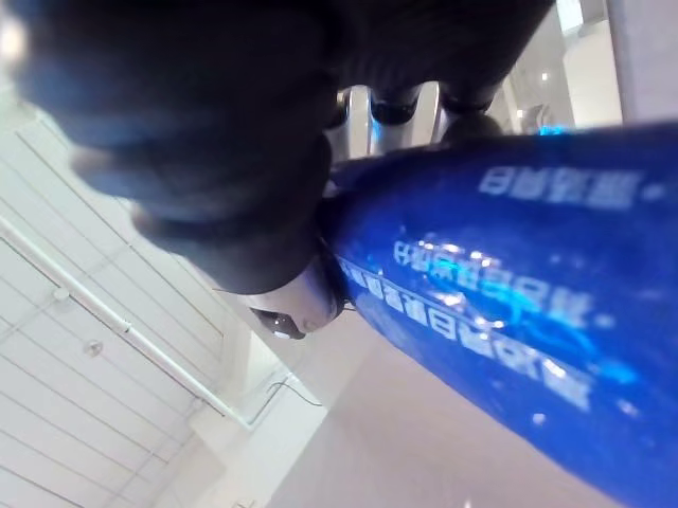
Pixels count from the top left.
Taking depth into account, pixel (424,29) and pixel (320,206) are 4.6cm apart.
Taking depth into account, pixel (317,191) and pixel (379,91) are 6.6cm apart.
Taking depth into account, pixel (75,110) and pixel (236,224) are 2.9cm apart.
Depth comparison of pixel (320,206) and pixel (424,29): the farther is pixel (320,206).
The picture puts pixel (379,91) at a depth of 11.4cm.
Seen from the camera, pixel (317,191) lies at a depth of 7.0cm.
